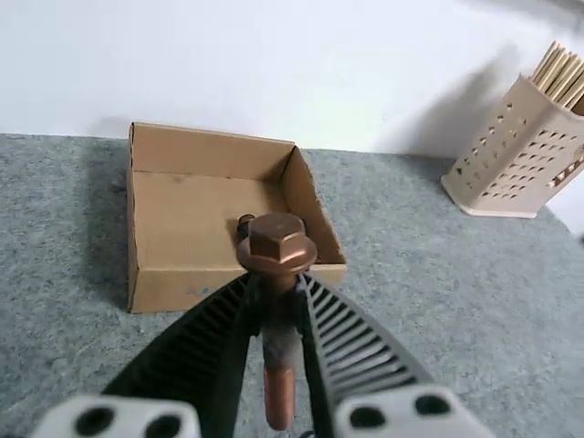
Calculate the distance from the cardboard box at pixel (182, 219) to the copper bolt at pixel (276, 245). In centimeters, please.
26.5
Which is farther out, the copper bolt at pixel (276, 245) or the cardboard box at pixel (182, 219)?
cardboard box
At what distance from the camera does the spot at (103, 254) appear? In centimeters, please.
31.0
Looking at this photo, is the spot at (341, 190) farther from the camera than the spot at (551, 397)?
yes
What is the distance between the camera and the spot at (75, 141)? In centimeters, please.
38.2
Which has the lower depth value, the spot at (315, 116) or the spot at (117, 229)?
spot at (117, 229)
Depth to the spot at (9, 131), please. In centimeters, please.
36.3
